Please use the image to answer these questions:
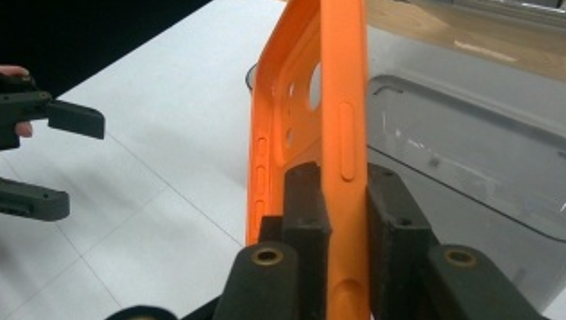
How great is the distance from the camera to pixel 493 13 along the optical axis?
29.3cm

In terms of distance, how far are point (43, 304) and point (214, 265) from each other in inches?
5.40

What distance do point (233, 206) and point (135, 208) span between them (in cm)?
9.4

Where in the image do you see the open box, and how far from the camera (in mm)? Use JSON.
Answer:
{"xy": [505, 151], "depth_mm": 308}

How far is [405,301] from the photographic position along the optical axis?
0.242 feet

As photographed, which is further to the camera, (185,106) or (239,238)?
(185,106)

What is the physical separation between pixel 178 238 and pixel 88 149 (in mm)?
173

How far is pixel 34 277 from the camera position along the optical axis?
324 mm

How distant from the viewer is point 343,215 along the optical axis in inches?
3.44

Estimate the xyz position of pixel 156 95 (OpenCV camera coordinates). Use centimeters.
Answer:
(-14.6, -7.5, 46.4)

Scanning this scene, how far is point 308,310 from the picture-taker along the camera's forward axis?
0.075 m

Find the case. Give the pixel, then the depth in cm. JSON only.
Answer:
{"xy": [328, 77], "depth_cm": 10.0}

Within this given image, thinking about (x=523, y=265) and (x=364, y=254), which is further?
(x=523, y=265)

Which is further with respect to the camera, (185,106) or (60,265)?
(185,106)

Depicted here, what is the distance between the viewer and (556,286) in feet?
0.610

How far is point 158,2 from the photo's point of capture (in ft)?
4.122

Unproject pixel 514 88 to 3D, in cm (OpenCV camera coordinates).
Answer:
(21.5, -6.6, 35.2)

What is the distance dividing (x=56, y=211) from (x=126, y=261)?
8.6cm

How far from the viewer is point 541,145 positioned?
0.304 metres
